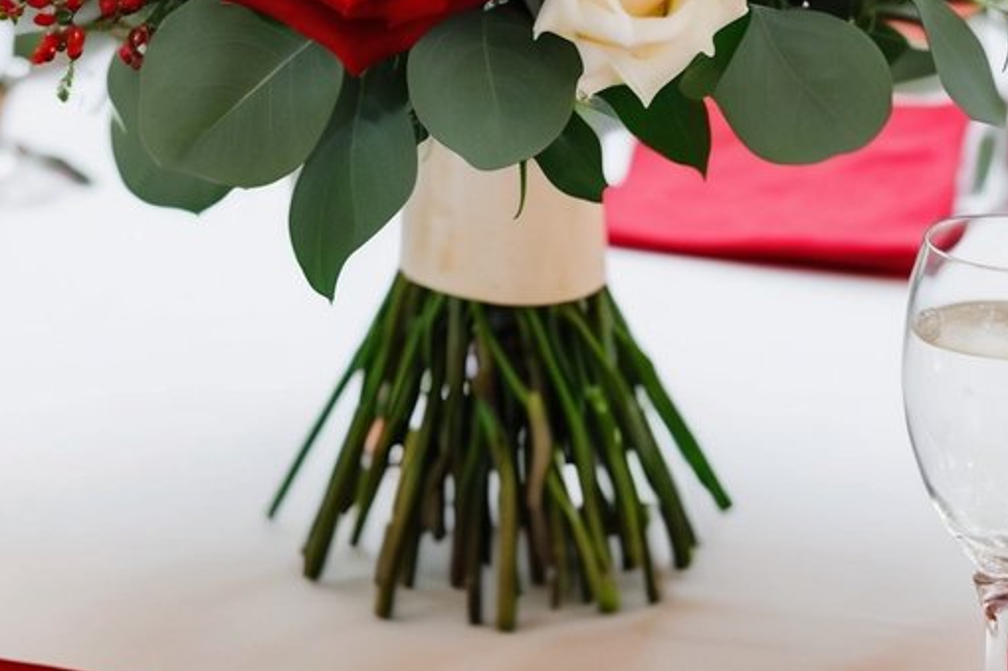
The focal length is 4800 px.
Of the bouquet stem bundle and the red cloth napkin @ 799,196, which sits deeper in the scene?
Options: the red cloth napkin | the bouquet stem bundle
the red cloth napkin
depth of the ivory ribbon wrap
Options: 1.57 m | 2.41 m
1.57 m
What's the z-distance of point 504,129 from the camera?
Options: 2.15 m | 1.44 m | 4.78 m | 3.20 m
1.44 m
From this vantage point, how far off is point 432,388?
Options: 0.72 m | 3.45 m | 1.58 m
1.58 m
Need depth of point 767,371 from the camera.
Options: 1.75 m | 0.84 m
1.75 m
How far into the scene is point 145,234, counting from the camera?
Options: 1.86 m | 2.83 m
1.86 m
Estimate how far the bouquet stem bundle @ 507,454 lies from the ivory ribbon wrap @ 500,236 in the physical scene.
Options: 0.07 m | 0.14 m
0.07 m
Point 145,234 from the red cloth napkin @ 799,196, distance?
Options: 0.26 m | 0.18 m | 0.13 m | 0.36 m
0.26 m
